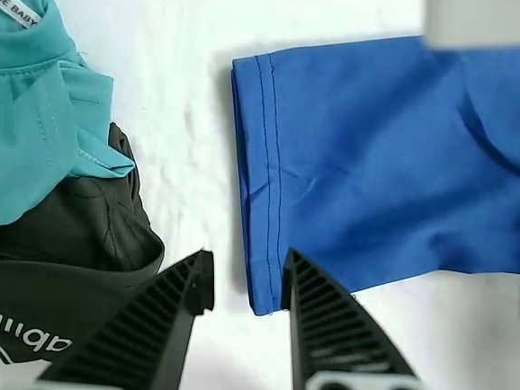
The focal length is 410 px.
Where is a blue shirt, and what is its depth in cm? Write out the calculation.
Position in the image: (367, 172)
Edge pixels: (372, 40), (393, 281)
Apparent span = √((393 - 372)² + (281 - 40)²) = 242 px
Real span ≈ 14.2 cm
Distance from the camera = focal length · real span / apparent span = 410 · 14.2 / 242 = 24.1 cm
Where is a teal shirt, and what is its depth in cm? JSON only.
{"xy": [16, 127], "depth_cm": 18.5}
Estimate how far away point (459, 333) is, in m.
0.27
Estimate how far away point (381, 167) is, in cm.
24.4
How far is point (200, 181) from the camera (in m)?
0.26
